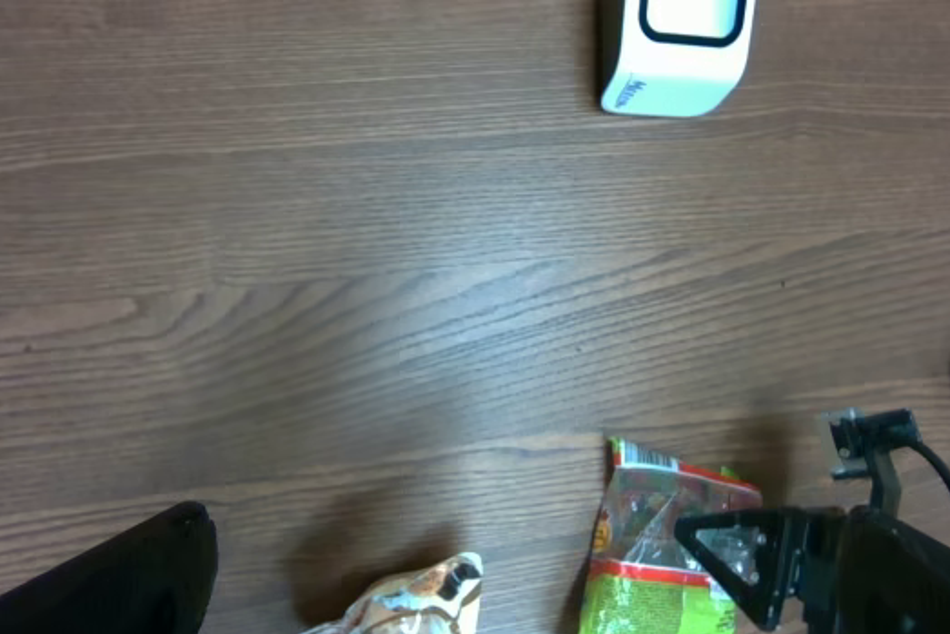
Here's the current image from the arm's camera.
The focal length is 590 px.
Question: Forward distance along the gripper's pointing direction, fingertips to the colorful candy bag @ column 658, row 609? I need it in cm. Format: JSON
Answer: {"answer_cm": 19.6}

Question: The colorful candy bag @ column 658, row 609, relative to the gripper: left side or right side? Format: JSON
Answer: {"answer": "right"}

